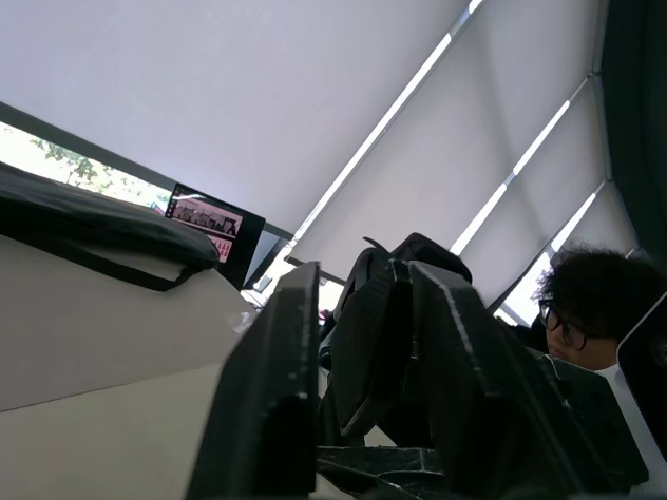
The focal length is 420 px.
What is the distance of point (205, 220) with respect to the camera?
945 millimetres

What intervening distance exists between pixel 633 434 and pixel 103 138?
85.1cm

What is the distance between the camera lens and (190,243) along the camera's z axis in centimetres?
62.4

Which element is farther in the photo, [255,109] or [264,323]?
[255,109]

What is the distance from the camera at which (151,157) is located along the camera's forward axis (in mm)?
852

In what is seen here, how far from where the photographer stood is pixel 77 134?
0.714 meters

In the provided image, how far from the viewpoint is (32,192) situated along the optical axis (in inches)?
17.39

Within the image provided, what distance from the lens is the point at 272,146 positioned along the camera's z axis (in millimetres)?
1146

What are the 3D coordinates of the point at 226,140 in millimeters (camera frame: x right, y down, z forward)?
(-260, -265, 1007)

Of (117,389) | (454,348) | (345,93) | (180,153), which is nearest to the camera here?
(454,348)

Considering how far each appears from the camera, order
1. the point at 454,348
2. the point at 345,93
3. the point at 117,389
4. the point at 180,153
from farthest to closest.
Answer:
the point at 345,93 > the point at 180,153 > the point at 117,389 > the point at 454,348

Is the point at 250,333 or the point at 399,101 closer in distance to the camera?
the point at 250,333

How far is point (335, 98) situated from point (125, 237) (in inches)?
34.21

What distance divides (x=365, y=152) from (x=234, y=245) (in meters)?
0.617

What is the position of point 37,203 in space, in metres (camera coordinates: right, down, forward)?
(-0.305, -0.048, 0.425)

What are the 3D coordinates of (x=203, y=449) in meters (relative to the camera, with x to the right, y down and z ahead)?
(-0.018, 0.028, 0.057)

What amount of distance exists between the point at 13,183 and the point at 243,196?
28.33 inches

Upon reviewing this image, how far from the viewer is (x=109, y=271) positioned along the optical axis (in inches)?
18.60

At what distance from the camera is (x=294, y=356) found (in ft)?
0.209

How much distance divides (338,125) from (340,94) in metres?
0.099

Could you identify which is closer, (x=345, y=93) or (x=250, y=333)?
(x=250, y=333)

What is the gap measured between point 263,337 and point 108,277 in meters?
0.482

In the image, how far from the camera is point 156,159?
866mm
